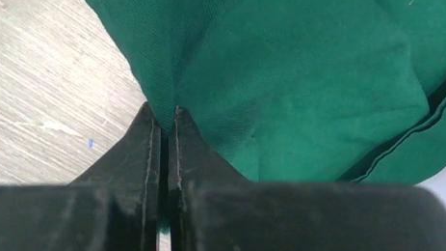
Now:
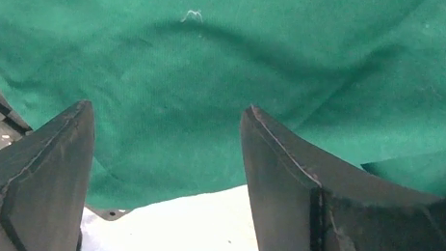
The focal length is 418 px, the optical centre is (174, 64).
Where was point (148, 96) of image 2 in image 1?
hidden
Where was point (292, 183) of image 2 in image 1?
on the gripper
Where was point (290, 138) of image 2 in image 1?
on the gripper
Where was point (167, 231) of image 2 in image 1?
out of view
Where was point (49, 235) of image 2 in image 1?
on the gripper
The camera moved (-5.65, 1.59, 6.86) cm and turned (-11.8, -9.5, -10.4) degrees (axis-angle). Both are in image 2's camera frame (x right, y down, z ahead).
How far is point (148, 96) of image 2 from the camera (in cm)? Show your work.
Same point in image 1: hidden, so can't triangulate
Estimated depth ≈ 33.2 cm
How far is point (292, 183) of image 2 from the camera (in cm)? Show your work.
Same point in image 1: it moves with the camera, so can't triangulate
Estimated depth ≈ 8.5 cm
